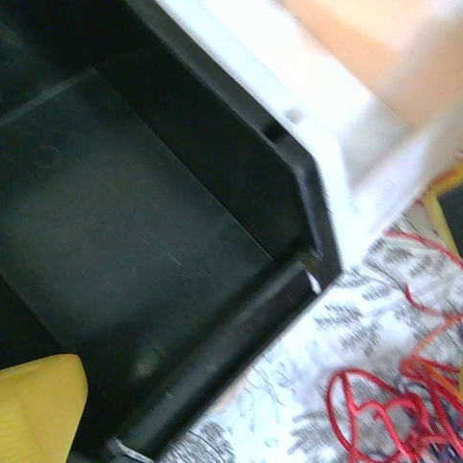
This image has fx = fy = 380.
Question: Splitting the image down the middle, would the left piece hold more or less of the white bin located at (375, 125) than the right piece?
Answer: less

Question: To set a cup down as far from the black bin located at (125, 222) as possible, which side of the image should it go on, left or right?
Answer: right

